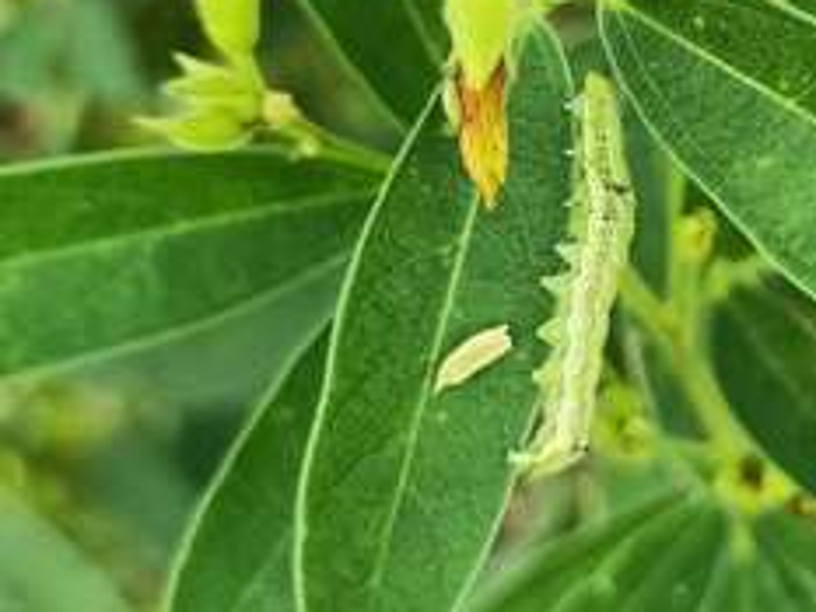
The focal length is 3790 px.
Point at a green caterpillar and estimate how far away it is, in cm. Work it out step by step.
Position in the image: (583, 285)
Endpoints: (555, 470), (611, 85)
Size in pixels = √((611 - 555)² + (470 - 85)²) = 389 px
Real size ≈ 2.4 cm
Depth = focal length × real size / size in pixels = 3790 × 2.4 / 389 = 23.4 cm
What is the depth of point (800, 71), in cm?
23.6
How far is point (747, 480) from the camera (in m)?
0.302
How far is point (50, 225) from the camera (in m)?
0.272
